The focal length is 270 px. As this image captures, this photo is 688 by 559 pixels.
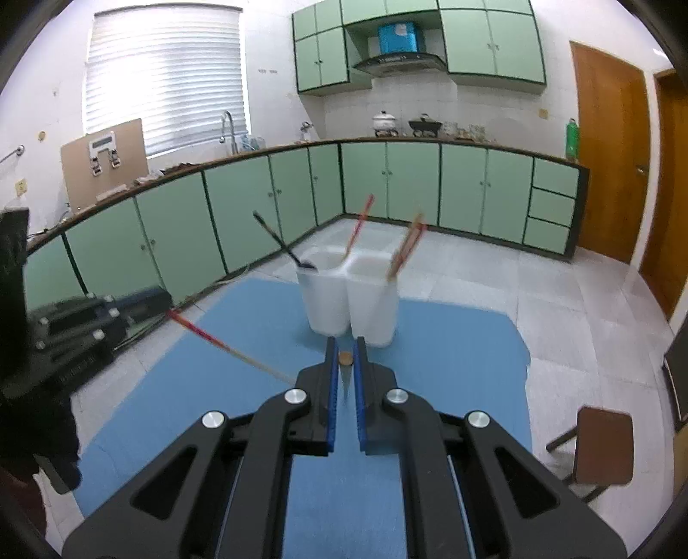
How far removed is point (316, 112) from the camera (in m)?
2.47

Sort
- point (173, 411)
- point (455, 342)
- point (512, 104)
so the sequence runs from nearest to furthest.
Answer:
point (173, 411) < point (455, 342) < point (512, 104)

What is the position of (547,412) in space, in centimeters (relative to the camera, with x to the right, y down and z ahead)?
(73.7, 47.8, 65.6)

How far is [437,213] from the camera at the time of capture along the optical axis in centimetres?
200.2

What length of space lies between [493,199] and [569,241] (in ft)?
2.31

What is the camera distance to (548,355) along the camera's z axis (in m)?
0.88

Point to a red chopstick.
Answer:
(222, 345)

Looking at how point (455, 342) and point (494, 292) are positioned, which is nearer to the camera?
point (455, 342)

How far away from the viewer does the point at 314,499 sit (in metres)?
0.20

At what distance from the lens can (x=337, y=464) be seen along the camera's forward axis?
0.24 metres

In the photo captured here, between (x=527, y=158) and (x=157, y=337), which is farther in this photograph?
(x=527, y=158)

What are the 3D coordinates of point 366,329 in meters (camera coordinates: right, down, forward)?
(0.031, 0.070, 0.379)

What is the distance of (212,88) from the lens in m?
1.48

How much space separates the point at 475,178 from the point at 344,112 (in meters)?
1.65

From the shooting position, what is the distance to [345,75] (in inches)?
72.48

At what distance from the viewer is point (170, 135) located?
1380 mm

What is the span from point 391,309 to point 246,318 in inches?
10.82

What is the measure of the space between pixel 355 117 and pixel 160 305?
2880 mm
